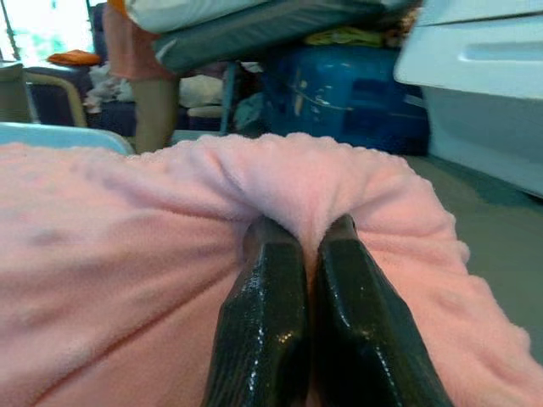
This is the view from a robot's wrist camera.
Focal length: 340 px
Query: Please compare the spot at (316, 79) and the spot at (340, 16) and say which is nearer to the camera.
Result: spot at (316, 79)
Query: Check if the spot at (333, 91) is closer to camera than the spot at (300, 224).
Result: nope
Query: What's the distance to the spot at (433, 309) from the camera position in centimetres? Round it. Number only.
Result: 10
